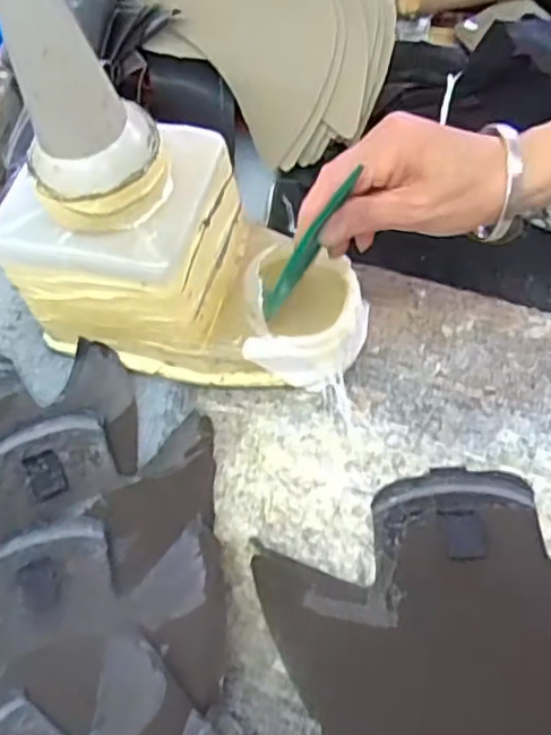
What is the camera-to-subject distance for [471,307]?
0.465 m

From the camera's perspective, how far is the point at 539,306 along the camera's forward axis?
0.468m

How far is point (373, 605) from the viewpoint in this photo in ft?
1.235

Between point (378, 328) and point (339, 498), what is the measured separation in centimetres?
11.8

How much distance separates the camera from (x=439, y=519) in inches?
15.43

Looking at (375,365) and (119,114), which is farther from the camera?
(375,365)

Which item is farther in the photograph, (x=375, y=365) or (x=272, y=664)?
(x=375, y=365)

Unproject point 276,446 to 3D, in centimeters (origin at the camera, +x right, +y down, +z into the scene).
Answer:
(0.0, 4.8, 42.4)

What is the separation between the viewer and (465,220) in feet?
1.178

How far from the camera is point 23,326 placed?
1.584 feet

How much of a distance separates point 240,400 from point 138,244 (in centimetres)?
13.2

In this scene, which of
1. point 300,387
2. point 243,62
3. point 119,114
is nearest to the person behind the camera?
point 119,114

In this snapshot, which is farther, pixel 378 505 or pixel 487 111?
pixel 487 111

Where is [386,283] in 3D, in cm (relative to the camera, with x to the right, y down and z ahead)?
(7.5, -5.7, 47.8)

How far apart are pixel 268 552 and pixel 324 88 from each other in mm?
335

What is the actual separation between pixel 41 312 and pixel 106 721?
0.233 metres

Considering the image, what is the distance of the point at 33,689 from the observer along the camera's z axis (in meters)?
0.366

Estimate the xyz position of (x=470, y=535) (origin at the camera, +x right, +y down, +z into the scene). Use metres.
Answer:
(0.105, 0.090, 0.389)

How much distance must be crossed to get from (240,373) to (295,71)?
0.241 metres

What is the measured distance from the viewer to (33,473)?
1.389ft

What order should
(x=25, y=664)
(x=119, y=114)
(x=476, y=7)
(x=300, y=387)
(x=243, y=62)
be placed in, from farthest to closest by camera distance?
(x=476, y=7), (x=243, y=62), (x=300, y=387), (x=25, y=664), (x=119, y=114)

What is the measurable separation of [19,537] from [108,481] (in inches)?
2.38

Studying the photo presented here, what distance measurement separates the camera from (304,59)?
0.510 m
